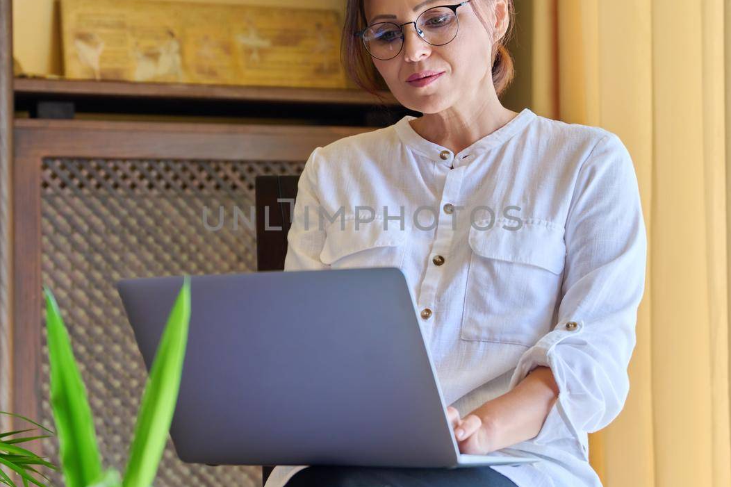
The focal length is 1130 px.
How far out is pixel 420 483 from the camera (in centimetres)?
126

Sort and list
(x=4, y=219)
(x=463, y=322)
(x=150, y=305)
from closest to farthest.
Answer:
(x=150, y=305)
(x=463, y=322)
(x=4, y=219)

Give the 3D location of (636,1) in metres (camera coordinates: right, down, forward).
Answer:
(0.49, -0.44, 2.05)

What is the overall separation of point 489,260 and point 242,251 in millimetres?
1330

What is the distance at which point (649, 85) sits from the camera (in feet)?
6.72

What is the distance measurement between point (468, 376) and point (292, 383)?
0.42 metres

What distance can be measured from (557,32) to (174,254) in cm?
105

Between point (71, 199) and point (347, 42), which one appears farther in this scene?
point (71, 199)

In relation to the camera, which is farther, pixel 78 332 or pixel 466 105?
pixel 78 332

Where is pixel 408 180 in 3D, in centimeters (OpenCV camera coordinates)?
(6, -9, 169)

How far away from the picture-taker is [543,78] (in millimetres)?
2402

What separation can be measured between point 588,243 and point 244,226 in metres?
1.40

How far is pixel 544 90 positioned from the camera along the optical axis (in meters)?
2.39

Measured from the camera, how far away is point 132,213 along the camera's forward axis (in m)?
2.71

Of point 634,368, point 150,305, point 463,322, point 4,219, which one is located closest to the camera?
point 150,305

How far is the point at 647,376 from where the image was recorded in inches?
79.8

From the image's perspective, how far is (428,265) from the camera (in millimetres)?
1607

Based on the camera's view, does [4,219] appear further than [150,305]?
Yes

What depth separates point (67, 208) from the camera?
2646 mm

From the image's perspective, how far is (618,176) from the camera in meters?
1.54

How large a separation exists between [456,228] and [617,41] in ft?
2.21

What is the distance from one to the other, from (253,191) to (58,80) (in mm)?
526

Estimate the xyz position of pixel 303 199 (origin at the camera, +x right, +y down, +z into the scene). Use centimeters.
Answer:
(-10, -7, 176)
